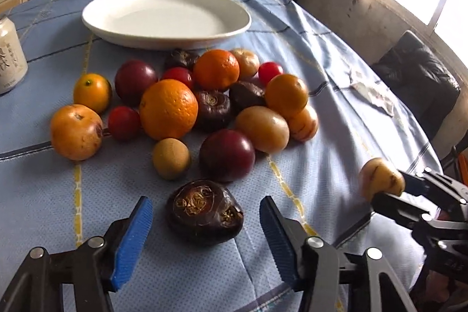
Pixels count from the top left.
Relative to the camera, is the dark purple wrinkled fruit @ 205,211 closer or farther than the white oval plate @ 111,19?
closer
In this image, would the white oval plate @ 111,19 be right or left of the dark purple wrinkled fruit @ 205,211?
left
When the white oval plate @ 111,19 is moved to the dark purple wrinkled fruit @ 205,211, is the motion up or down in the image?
down
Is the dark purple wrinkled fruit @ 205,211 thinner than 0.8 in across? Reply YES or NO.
NO
